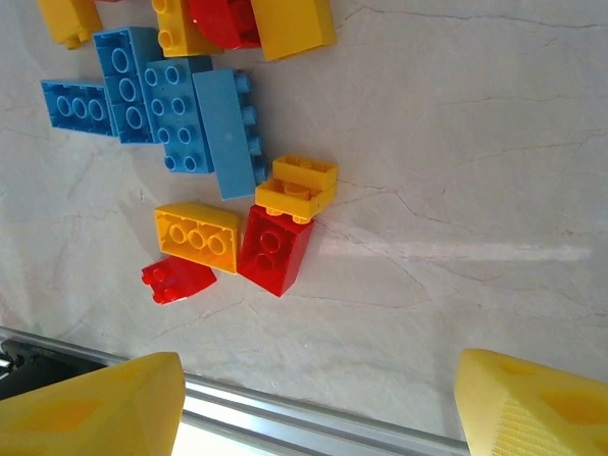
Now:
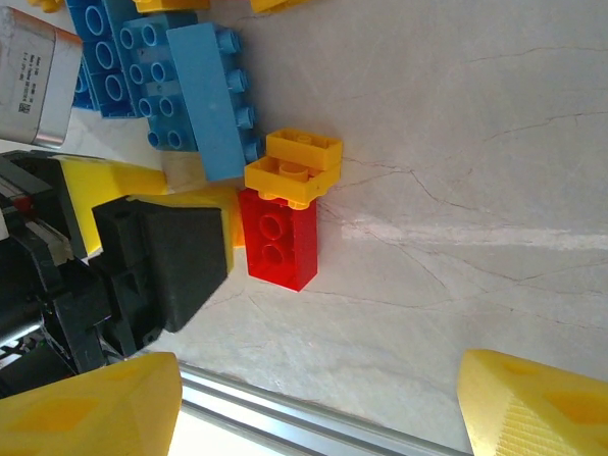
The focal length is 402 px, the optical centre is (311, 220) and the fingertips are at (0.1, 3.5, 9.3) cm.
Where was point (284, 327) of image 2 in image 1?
[281, 331]
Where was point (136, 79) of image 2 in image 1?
[156, 111]
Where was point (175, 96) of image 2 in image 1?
[193, 126]
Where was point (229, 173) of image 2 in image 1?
[241, 193]
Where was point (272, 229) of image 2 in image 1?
[275, 241]
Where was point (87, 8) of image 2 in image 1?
[114, 50]
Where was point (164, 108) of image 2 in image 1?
[182, 137]
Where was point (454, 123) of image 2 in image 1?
[430, 153]
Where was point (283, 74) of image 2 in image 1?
[288, 110]
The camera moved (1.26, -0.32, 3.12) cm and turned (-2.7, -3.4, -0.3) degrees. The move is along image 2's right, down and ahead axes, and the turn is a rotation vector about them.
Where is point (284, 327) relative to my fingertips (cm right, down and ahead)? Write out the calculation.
Same point in image 1: (281, 331)
Lens distortion: small
Corrected for the turn = (281, 331) rotated by (2.7, 3.4, 0.3) degrees = (305, 310)
Disparity in x = 305 - 284 = 21 px
Pixels from centre = 305 - 311 = -6 px
Depth = (focal length * move right - pixels from centre * move ahead) / disparity = (402 * 1.26 - (-6) * 3.12) / 21 = (506.52 - (-18.72)) / 21 = 525.24 / 21 = 25.0 cm
Right of the camera = (x - centre x) * depth / focal length = (284 - 311) * 25.0 / 402 = -1.7 cm
Down from the camera = (y - centre y) * depth / focal length = (327 - 220) * 25.0 / 402 = 6.7 cm
From the fingertips = (right, down, depth) - fingertips = (-1.7, 6.7, 25.0) - (0.1, 3.5, 9.3) = (-1.8, 3.2, 15.7) cm
Is that point where the fingertips would close? no
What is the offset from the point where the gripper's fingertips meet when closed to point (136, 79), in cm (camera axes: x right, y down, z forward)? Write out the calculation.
Same point in image 1: (156, 111)
Lens distortion: small
Corrected for the turn = (156, 111) rotated by (2.7, 3.4, 0.3) degrees = (181, 92)
Disparity in x = 181 - 136 = 45 px
Pixels from centre = 181 - 311 = -130 px
Depth = (focal length * move right - pixels from centre * move ahead) / disparity = (402 * 1.26 - (-130) * 3.12) / 45 = (506.52 - (-405.6)) / 45 = 912.12 / 45 = 20.3 cm
Right of the camera = (x - centre x) * depth / focal length = (136 - 311) * 20.3 / 402 = -8.8 cm
Down from the camera = (y - centre y) * depth / focal length = (79 - 220) * 20.3 / 402 = -7.1 cm
From the fingertips = (right, down, depth) - fingertips = (-8.8, -7.1, 20.3) - (0.1, 3.5, 9.3) = (-8.9, -10.6, 11.0) cm
Is that point where the fingertips would close? no
